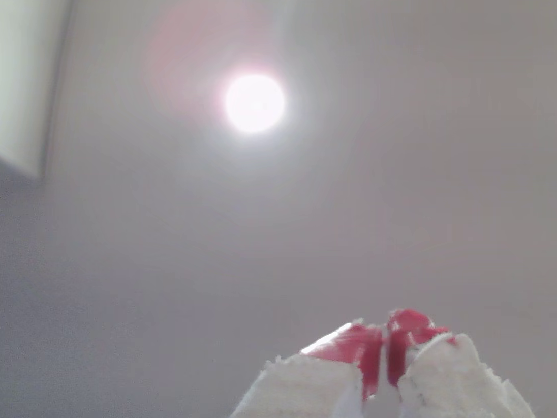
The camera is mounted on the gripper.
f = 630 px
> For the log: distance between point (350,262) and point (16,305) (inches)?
They're about 27.7in apart.
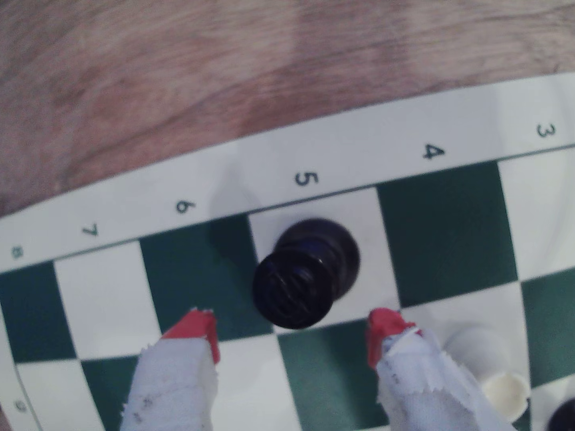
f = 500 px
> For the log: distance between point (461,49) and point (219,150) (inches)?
They're about 3.2in apart.
